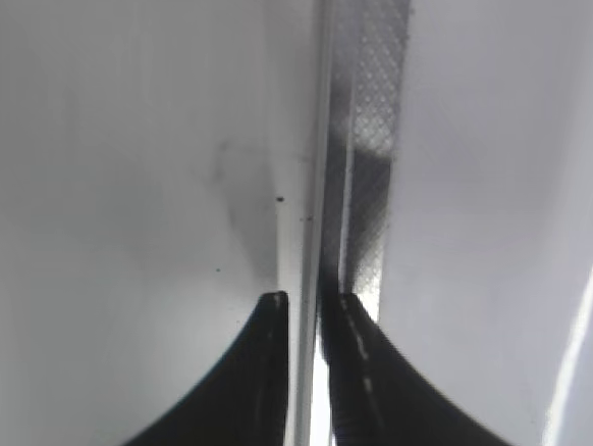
> Checking: how far is point (313, 106) from my camera right now in centimeters? Round it.
11 cm
> Checking: how far is point (387, 313) from my camera right now in centimeters? Round it.
13 cm
> Checking: how far is point (27, 176) from my camera right now in centimeters? Round it.
12 cm
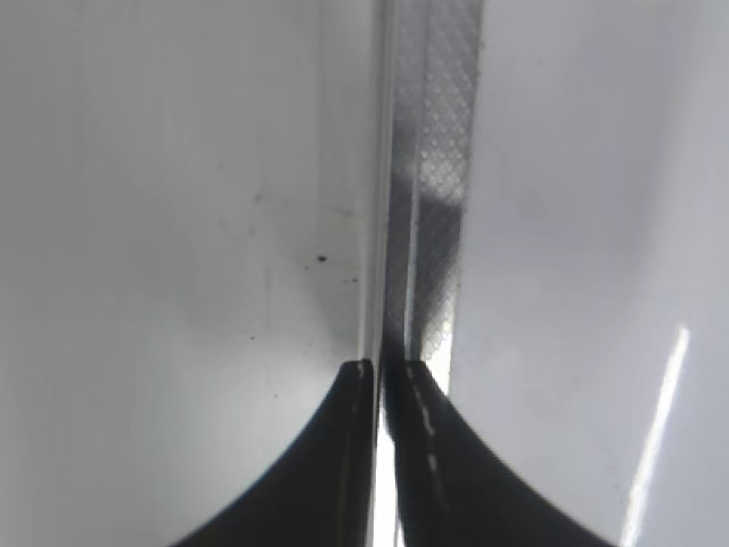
> Checking: how far is point (115, 422) from my camera right now in centimeters? Round it.
13 cm
> Checking: how far is point (406, 492) from my camera right now in centimeters? Round it.
9 cm
> Checking: how far is point (275, 149) from my camera right now in centimeters? Round it.
11 cm
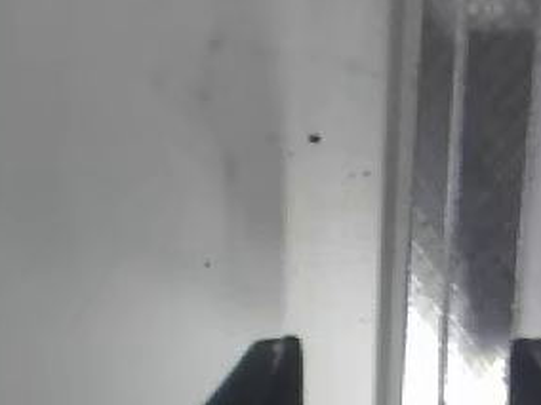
> Checking: how far is point (526, 139) from my camera right now in centimeters? Round it.
13 cm
> Checking: how far is point (210, 61) from my camera right now in centimeters? Round it.
13 cm
> Checking: how far is point (494, 105) from my camera right now in centimeters? Round it.
12 cm
